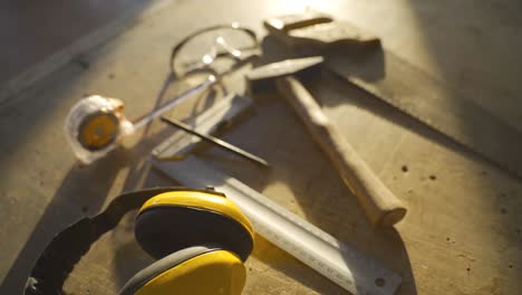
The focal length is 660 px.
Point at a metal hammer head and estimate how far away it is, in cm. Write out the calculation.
Location: (282, 70)
Endpoints: (247, 82), (322, 60)
Apparent size = sqrt((322 - 247)^2 + (82 - 60)^2) = 78 px
True size ≈ 10.1 cm
Depth = focal length * true size / apparent size = 660 * 10.1 / 78 = 85.5 cm
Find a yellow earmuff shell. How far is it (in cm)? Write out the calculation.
Location: (192, 224)
Endpoints: (136, 220), (252, 227)
Apparent size = sqrt((252 - 136)^2 + (227 - 220)^2) = 116 px
True size ≈ 10.7 cm
Depth = focal length * true size / apparent size = 660 * 10.7 / 116 = 60.9 cm
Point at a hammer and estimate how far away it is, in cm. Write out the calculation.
Location: (329, 138)
Endpoints: (271, 64), (394, 222)
Apparent size = sqrt((394 - 271)^2 + (222 - 64)^2) = 200 px
True size ≈ 23.1 cm
Depth = focal length * true size / apparent size = 660 * 23.1 / 200 = 76.2 cm
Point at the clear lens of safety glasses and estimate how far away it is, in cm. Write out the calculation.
Location: (213, 50)
Endpoints: (171, 63), (255, 38)
Apparent size = sqrt((255 - 171)^2 + (63 - 38)^2) = 88 px
True size ≈ 12.5 cm
Depth = focal length * true size / apparent size = 660 * 12.5 / 88 = 93.8 cm
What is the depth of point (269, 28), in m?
0.947
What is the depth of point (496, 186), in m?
0.745
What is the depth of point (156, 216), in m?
0.610
